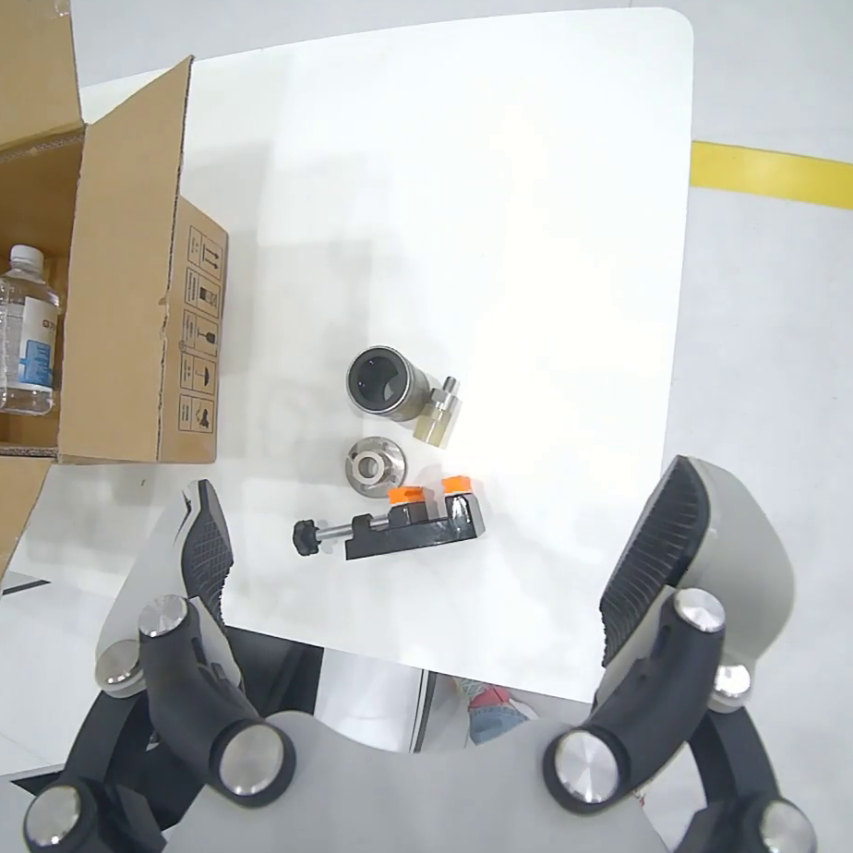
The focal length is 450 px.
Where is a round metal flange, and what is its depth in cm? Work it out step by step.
Location: (375, 465)
Endpoints: (344, 468), (406, 468)
Span in pixels = 406 - 344 = 62 px
True span ≈ 5.4 cm
Distance from the camera = focal length · true span / span in pixels = 450 · 5.4 / 62 = 39.2 cm
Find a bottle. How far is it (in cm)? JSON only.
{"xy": [18, 335], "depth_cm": 45.7}
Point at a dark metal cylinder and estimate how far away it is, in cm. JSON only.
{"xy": [385, 385], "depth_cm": 35.4}
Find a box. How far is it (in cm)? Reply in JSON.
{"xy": [118, 247], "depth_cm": 26.5}
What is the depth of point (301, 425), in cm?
42.8
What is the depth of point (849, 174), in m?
0.848
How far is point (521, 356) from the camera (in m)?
0.385
